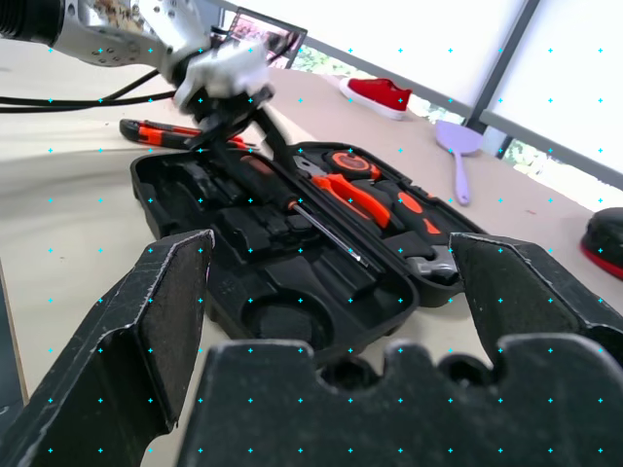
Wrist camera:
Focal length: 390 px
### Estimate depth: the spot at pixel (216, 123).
About 0.33 m.

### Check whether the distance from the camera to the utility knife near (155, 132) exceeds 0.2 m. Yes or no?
Yes.

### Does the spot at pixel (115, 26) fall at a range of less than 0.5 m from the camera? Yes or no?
Yes.

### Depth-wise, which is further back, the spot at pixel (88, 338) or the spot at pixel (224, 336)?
The spot at pixel (224, 336).

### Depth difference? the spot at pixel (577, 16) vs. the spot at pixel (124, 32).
About 0.40 m.

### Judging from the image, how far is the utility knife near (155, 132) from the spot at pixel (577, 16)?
About 0.78 m.

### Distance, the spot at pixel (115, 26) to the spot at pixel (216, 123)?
About 0.10 m.

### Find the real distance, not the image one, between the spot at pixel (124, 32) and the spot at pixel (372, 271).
About 0.27 m.

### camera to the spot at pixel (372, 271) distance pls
About 0.30 m.

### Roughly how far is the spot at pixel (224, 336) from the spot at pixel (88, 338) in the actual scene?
About 0.18 m.

